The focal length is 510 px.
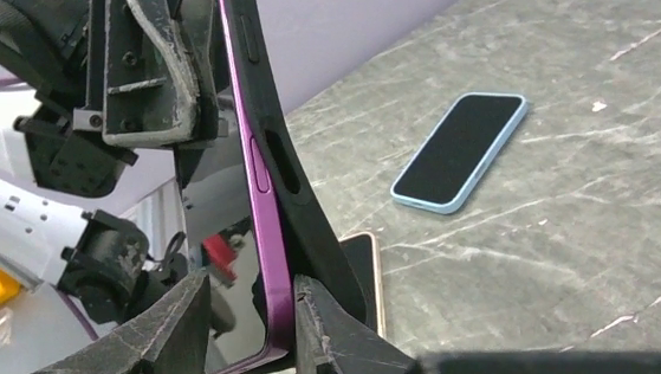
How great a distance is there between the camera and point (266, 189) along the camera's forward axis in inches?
5.35

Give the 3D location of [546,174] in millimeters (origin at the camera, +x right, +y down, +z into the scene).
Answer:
(184, -10, 464)

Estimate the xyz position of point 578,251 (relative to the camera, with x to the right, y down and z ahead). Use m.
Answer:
(0.183, 0.048, 0.399)

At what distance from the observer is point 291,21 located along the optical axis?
0.718 meters

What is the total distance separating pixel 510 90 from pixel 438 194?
0.517ft

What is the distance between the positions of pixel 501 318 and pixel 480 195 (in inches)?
5.08

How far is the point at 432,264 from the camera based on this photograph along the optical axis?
0.451 metres

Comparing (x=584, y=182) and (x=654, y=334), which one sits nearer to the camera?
(x=654, y=334)

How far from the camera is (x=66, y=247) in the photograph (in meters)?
0.442

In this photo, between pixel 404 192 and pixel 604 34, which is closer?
pixel 404 192

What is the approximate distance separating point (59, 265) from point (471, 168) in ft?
1.274

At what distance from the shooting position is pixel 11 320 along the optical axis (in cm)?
73.3

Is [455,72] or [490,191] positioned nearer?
[490,191]

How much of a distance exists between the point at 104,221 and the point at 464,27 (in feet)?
1.651

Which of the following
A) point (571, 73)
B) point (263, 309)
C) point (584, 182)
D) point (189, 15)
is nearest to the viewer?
point (263, 309)

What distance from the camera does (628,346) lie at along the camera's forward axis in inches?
13.29

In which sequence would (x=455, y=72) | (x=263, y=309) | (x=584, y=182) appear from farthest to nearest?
(x=455, y=72)
(x=584, y=182)
(x=263, y=309)

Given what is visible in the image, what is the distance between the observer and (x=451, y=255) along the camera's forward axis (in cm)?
44.9

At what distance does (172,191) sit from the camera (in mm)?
770

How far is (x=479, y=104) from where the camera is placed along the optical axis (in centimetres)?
55.0

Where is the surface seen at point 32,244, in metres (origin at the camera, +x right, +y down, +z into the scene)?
(-0.267, 0.051, 0.431)

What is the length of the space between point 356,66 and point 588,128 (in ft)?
1.252

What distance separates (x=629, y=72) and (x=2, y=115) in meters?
0.527
